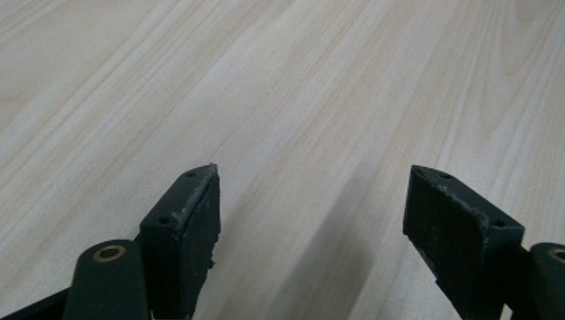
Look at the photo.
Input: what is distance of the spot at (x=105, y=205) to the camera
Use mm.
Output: 116 mm.
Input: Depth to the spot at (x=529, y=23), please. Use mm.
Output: 180 mm.
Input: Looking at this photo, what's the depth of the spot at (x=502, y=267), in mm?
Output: 67 mm.
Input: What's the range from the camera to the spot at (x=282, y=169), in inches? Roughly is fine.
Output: 5 in.
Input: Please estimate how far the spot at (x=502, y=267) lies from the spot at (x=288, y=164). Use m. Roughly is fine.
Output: 0.08 m.
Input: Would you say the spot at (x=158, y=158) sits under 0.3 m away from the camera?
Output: Yes.
